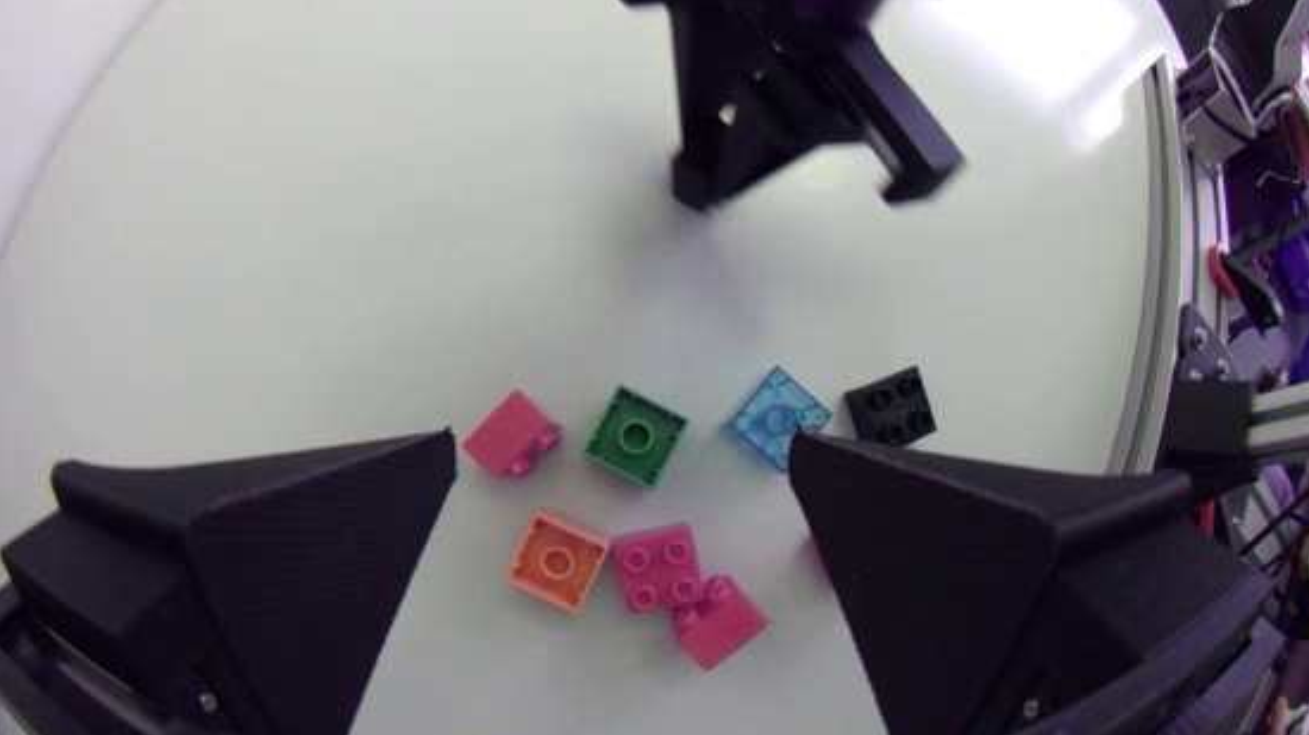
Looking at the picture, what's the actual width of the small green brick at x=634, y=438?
0.030 m.
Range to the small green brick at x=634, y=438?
0.210 m.
